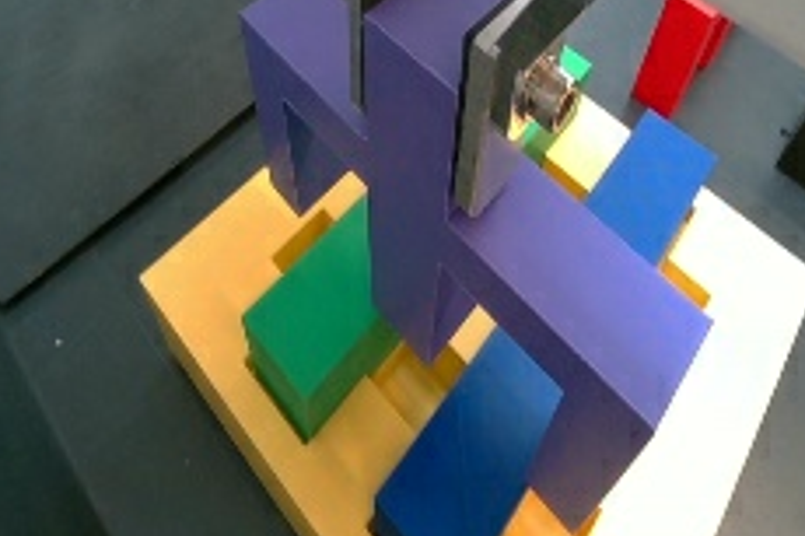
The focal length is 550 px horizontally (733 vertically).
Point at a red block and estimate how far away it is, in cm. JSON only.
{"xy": [691, 33], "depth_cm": 35.0}
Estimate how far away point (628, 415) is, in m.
0.127
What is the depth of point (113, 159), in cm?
31.8
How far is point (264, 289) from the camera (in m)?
0.248
